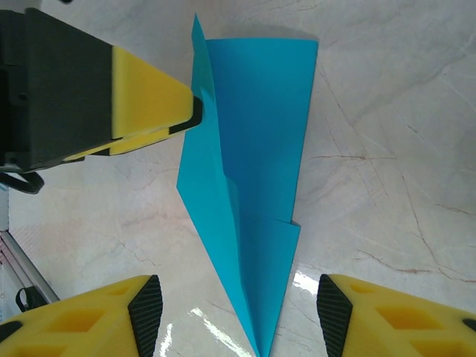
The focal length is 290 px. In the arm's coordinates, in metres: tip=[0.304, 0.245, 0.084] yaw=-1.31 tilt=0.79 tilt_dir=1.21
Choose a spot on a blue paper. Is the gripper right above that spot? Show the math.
Blue paper: at (251, 83)
Where the gripper would land: (330, 243)
Offset right in the image ≈ -0.044 m
Offset up in the image ≈ 0.088 m
Image right, in the arm's axes = (cos(yaw), sin(yaw)) = (cos(-1.31), sin(-1.31)) = (0.258, -0.966)
Image up, in the arm's axes = (-sin(yaw), cos(yaw)) = (0.966, 0.258)
Move = offset right × image right + offset up × image up = -0.044 × (0.258, -0.966) + 0.088 × (0.966, 0.258) = (0.074, 0.065) m
New position = tip + move = (0.304, 0.245) + (0.074, 0.065) = (0.378, 0.310) m
Distance to move = √(0.074² + 0.065²) = 0.098 m
Lined up (within 0.02 m)? 0.098 ≥ 0.02, so no
